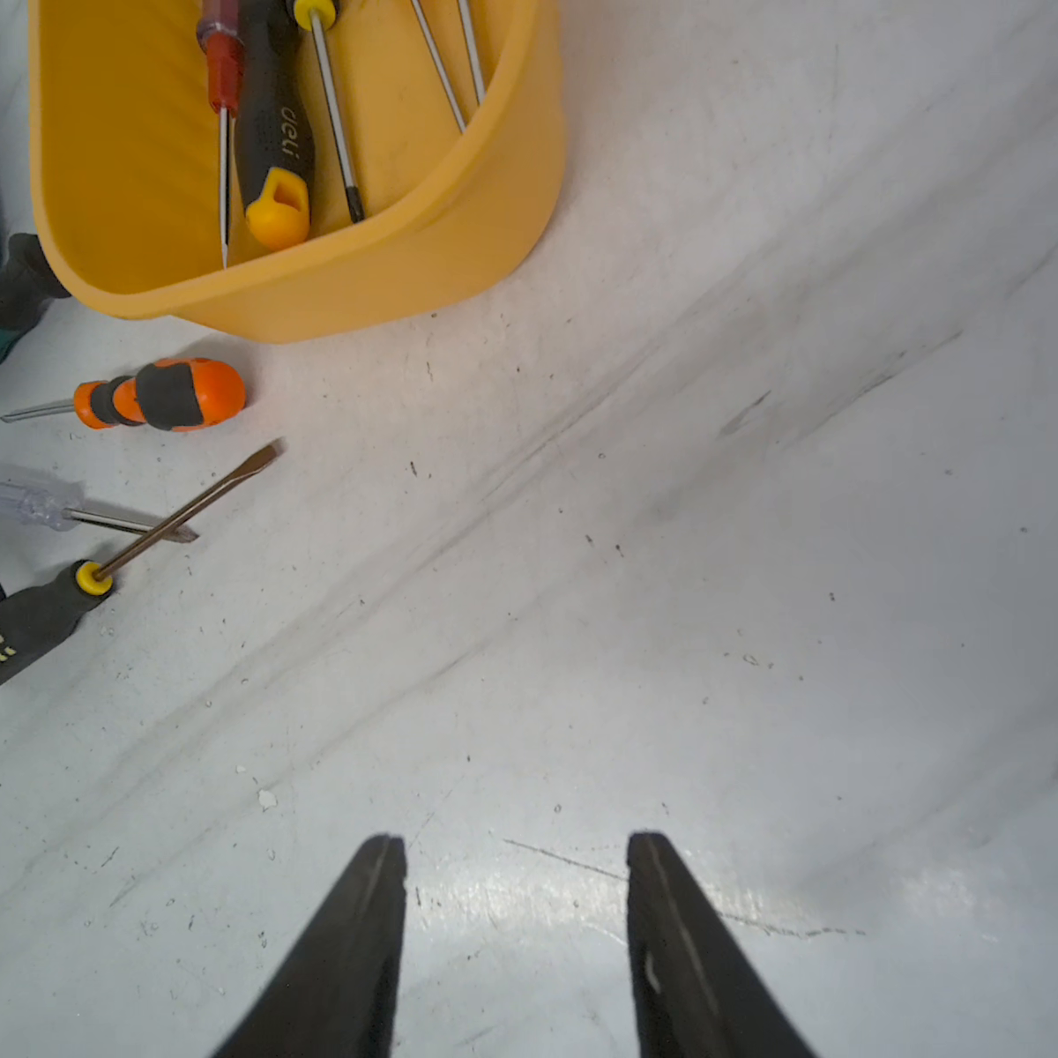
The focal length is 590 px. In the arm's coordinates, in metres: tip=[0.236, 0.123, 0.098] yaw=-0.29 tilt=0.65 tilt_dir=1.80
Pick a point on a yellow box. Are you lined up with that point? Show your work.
Yellow box: at (458, 196)
Going straight down, the gripper lands at: (619, 738)
Error right in the image ≈ -0.022 m
Error up in the image ≈ 0.123 m
Image right, in the arm's axes = (cos(yaw), sin(yaw)) = (cos(-0.29), sin(-0.29)) = (0.958, -0.286)
Image up, in the arm's axes = (-sin(yaw), cos(yaw)) = (0.286, 0.958)
Move = error right × image right + error up × image up = -0.022 × (0.958, -0.286) + 0.123 × (0.286, 0.958) = (0.014, 0.124) m
Target = tip + move = (0.236, 0.123) + (0.014, 0.124) = (0.250, 0.247) m
Length of the move = √(0.014² + 0.124²) = 0.125 m
Lined up (within 0.02 m)? 0.125 ≥ 0.02, so no
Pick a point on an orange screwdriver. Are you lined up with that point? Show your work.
Orange screwdriver: at (182, 394)
Going straight down, the gripper lands at: (619, 738)
Error right in the image ≈ -0.152 m
Error up in the image ≈ 0.106 m
Image right, in the arm's axes = (cos(yaw), sin(yaw)) = (cos(-0.29), sin(-0.29)) = (0.958, -0.286)
Image up, in the arm's axes = (-sin(yaw), cos(yaw)) = (0.286, 0.958)
Move = error right × image right + error up × image up = -0.152 × (0.958, -0.286) + 0.106 × (0.286, 0.958) = (-0.115, 0.145) m
Target = tip + move = (0.236, 0.123) + (-0.115, 0.145) = (0.121, 0.268) m
Length of the move = √((-0.115)² + 0.145²) = 0.185 m
Lined up (within 0.02 m)? 0.185 ≥ 0.02, so no
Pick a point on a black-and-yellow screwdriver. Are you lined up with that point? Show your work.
Black-and-yellow screwdriver: at (29, 622)
Going straight down, the gripper lands at: (619, 738)
Error right in the image ≈ -0.239 m
Error up in the image ≈ 0.027 m
Image right, in the arm's axes = (cos(yaw), sin(yaw)) = (cos(-0.29), sin(-0.29)) = (0.958, -0.286)
Image up, in the arm's axes = (-sin(yaw), cos(yaw)) = (0.286, 0.958)
Move = error right × image right + error up × image up = -0.239 × (0.958, -0.286) + 0.027 × (0.286, 0.958) = (-0.221, 0.094) m
Target = tip + move = (0.236, 0.123) + (-0.221, 0.094) = (0.015, 0.217) m
Length of the move = √((-0.221)² + 0.094²) = 0.240 m
Lined up (within 0.02 m)? 0.240 ≥ 0.02, so no
